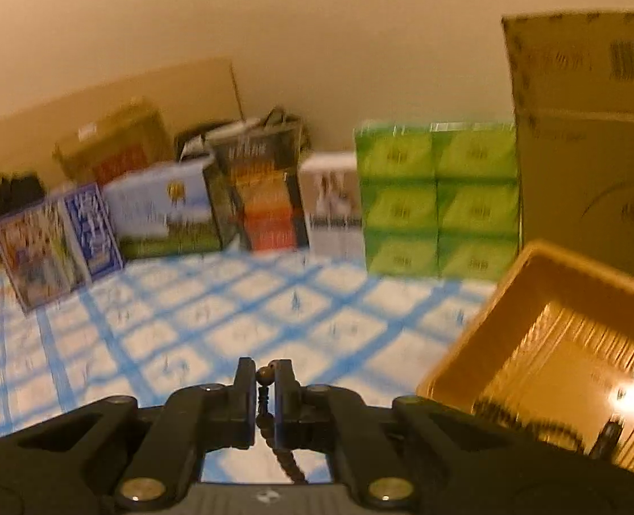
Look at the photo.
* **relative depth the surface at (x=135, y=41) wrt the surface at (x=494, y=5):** 64.2 centimetres
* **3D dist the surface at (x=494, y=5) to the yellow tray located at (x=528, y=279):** 90.0 centimetres
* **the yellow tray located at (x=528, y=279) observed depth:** 41.9 centimetres
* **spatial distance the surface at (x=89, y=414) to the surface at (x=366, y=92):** 148.7 centimetres
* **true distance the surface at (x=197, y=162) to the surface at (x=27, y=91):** 105.6 centimetres
